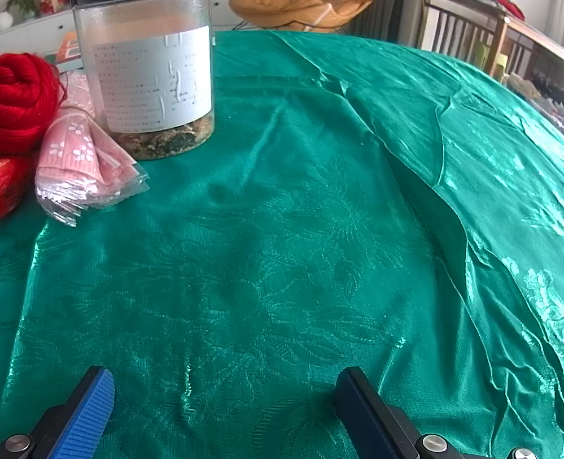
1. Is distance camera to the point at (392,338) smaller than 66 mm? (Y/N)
N
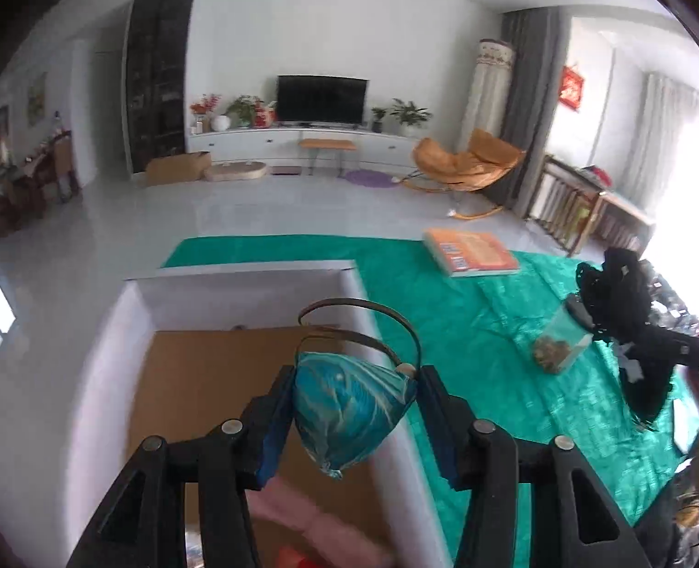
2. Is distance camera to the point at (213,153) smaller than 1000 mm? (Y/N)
N
